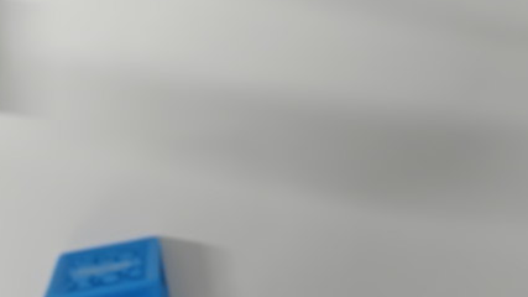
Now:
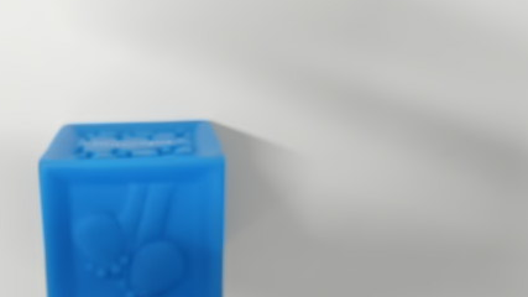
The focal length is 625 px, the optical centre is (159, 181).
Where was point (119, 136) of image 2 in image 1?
[96, 260]
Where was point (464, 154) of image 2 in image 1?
[337, 229]
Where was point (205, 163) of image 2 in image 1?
[150, 285]
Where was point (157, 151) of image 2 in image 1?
[119, 276]
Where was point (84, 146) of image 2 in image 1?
[72, 276]
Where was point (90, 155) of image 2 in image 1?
[76, 285]
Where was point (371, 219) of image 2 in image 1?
[283, 282]
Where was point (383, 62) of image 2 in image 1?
[267, 179]
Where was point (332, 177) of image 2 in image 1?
[249, 259]
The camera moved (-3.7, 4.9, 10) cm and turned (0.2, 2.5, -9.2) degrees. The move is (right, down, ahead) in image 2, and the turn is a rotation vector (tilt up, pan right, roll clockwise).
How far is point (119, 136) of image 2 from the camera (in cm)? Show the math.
Match in image 1: (96, 260)
Lens distortion: small
Corrected for the turn = (96, 260) rotated by (-0.2, -2.5, 9.2) degrees = (56, 249)
Parallax in y = 249 - 136 = 113 px
Pixels from centre = 249 - 181 = 68 px
Depth = (focal length * move down - pixels from centre * move ahead) / parallax = (625 * 4.9 - 68 * 10) / 113 = (3062.5 - 680) / 113 = 2382.5 / 113 = 21.1 cm
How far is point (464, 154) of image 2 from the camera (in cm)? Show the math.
Match in image 1: (337, 229)
Lens distortion: small
Corrected for the turn = (337, 229) rotated by (-0.2, -2.5, 9.2) degrees = (298, 256)
Parallax in x = 298 - 464 = -166 px
Pixels from centre = 298 - 159 = 139 px
Depth = (focal length * move right - pixels from centre * move ahead) / parallax = (625 * (-3.7) - 139 * 10) / (-166) = (-2312.5 - 1390) / (-166) = -3702.5 / (-166) = 22.3 cm
